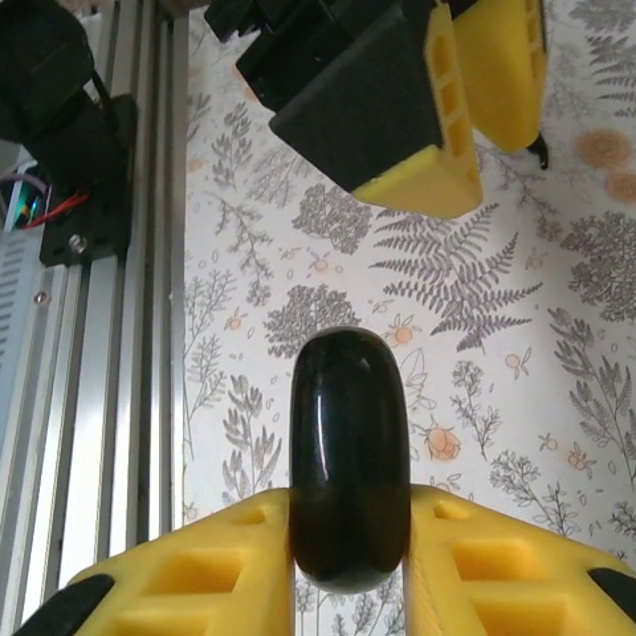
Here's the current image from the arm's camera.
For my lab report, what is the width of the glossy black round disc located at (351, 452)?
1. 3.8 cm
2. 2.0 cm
2
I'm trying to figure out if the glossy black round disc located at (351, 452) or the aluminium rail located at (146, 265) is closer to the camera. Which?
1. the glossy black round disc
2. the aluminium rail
1
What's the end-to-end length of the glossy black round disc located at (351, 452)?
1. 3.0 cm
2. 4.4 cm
2
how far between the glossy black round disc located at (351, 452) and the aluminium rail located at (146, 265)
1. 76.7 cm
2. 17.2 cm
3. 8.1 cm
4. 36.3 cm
4
